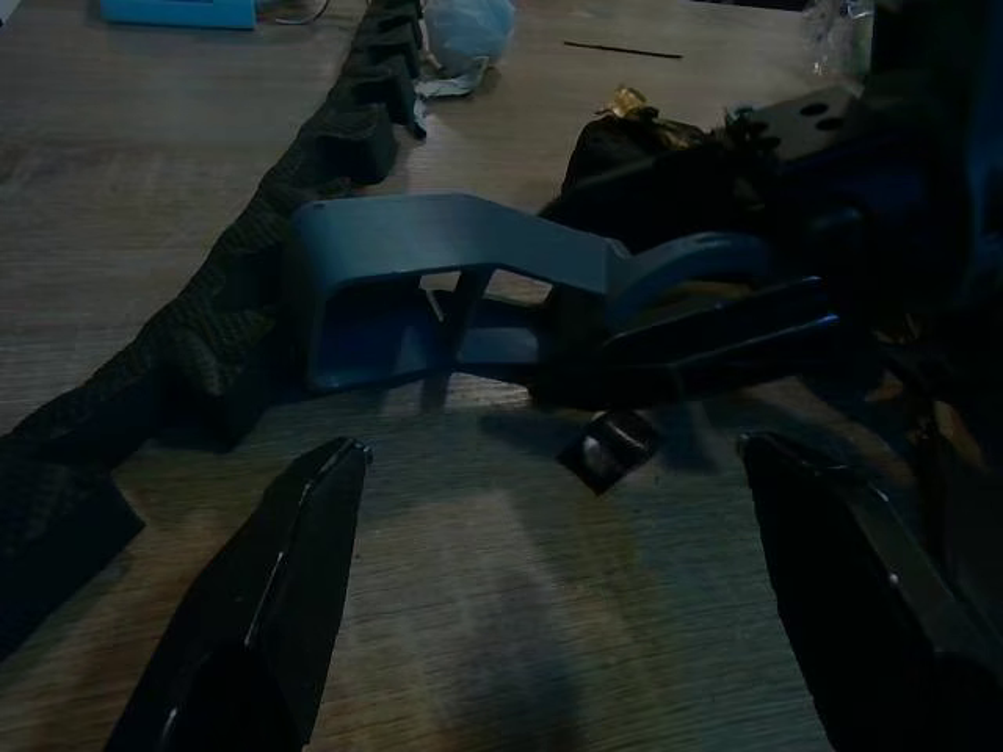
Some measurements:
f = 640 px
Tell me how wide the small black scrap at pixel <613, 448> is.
The small black scrap at pixel <613, 448>: about 0.019 metres.

